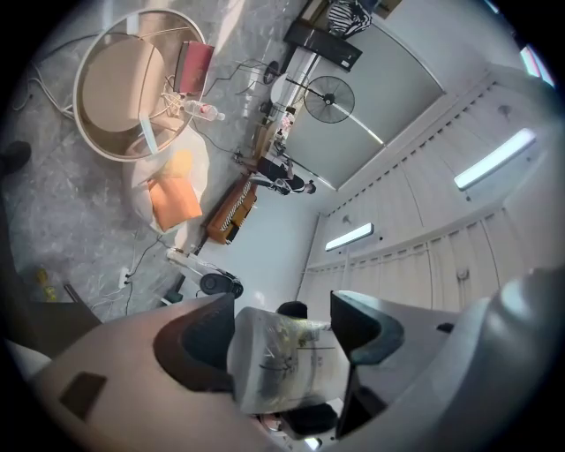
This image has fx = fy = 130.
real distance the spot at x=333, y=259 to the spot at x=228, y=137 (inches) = 118
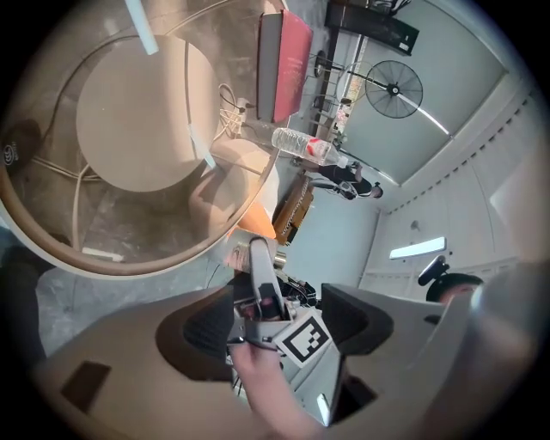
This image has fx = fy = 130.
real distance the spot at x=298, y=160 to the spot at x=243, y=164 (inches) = 77
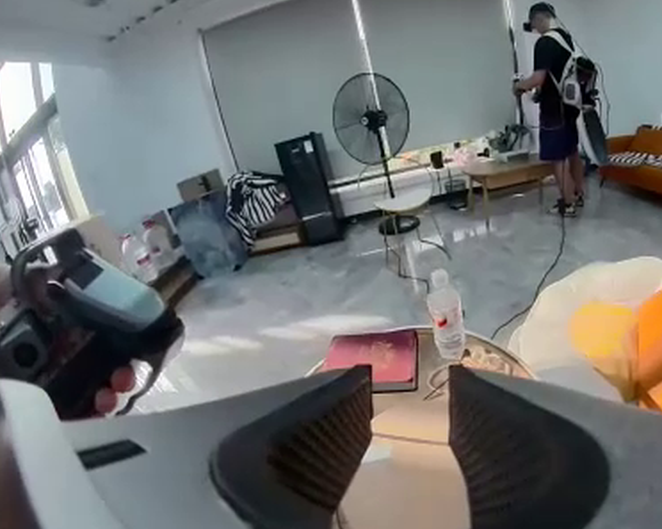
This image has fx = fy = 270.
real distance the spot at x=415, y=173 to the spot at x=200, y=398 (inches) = 108
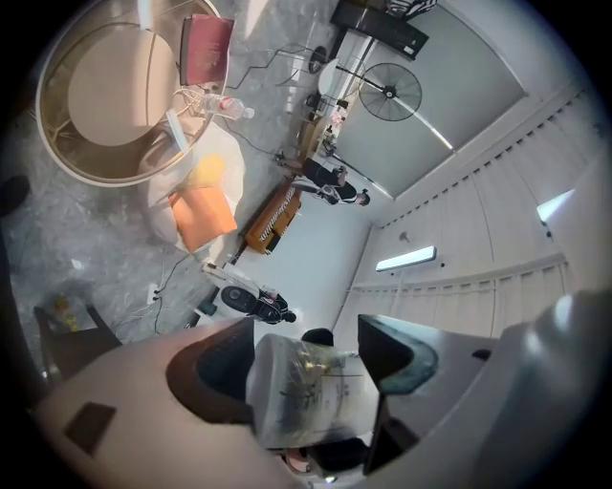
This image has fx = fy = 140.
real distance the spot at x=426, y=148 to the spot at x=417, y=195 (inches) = 39
